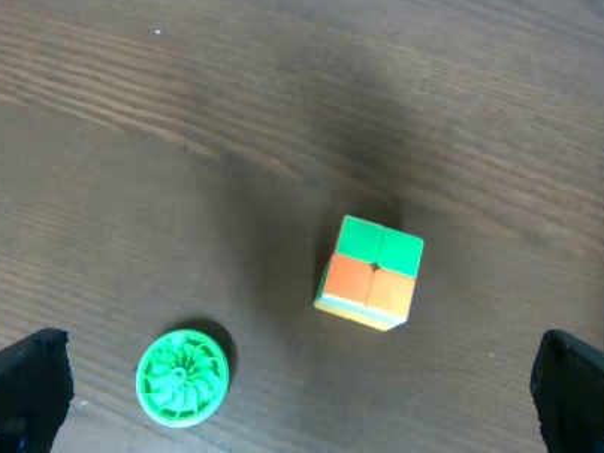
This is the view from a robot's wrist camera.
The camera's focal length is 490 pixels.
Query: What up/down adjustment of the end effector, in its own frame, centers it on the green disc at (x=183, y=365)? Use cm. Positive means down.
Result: 14.1
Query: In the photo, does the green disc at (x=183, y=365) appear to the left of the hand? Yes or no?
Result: Yes
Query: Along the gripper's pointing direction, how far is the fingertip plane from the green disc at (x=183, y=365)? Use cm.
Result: 13.0
